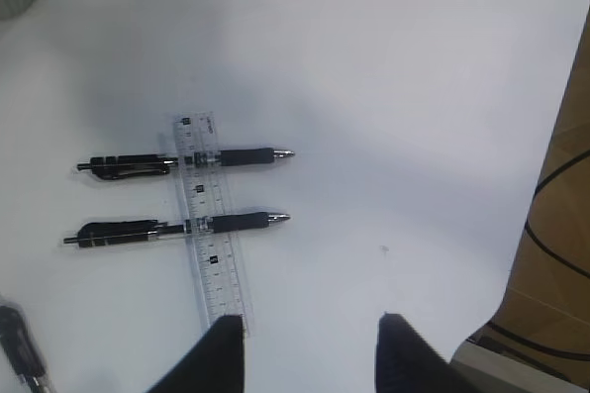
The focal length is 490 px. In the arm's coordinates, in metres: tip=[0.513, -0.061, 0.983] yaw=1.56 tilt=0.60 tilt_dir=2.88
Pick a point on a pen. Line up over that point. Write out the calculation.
Pen: pixel (6, 321)
Spot straight below the gripper: (253, 333)
Offset right in the picture: about -0.149 m
Offset up in the picture: about 0.007 m
Picture right, in the arm's axes = (cos(yaw), sin(yaw)) = (cos(1.56), sin(1.56)) = (0.011, 1.000)
Picture up, in the arm's axes = (-sin(yaw), cos(yaw)) = (-1.000, 0.011)
Move = offset right * picture right + offset up * picture up = -0.149 * (0.011, 1.000) + 0.007 * (-1.000, 0.011) = (-0.009, -0.149) m
New position = tip + move = (0.513, -0.061) + (-0.009, -0.149) = (0.504, -0.210) m
Length of the move = sqrt((-0.009)^2 + (-0.149)^2) = 0.149 m
Lined up before the move (within 0.02 m)? 0.149 >= 0.02, so no
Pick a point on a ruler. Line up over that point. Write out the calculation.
Ruler: pixel (215, 252)
Spot straight below the gripper: (253, 333)
Offset right in the picture: about -0.029 m
Offset up in the picture: about 0.054 m
Picture right, in the arm's axes = (cos(yaw), sin(yaw)) = (cos(1.56), sin(1.56)) = (0.011, 1.000)
Picture up, in the arm's axes = (-sin(yaw), cos(yaw)) = (-1.000, 0.011)
Move = offset right * picture right + offset up * picture up = -0.029 * (0.011, 1.000) + 0.054 * (-1.000, 0.011) = (-0.054, -0.028) m
New position = tip + move = (0.513, -0.061) + (-0.054, -0.028) = (0.459, -0.089) m
Length of the move = sqrt((-0.054)^2 + (-0.028)^2) = 0.061 m
Lined up before the move (within 0.02 m)? 0.061 >= 0.02, so no
